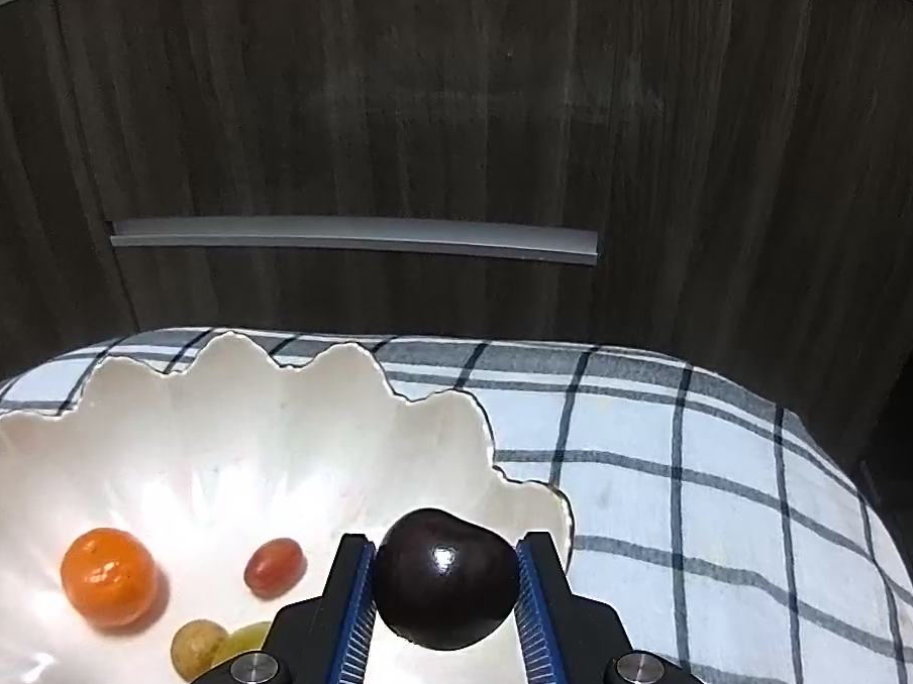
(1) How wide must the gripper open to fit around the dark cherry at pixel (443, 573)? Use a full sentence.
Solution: The dark cherry at pixel (443, 573) measures 1 in across.
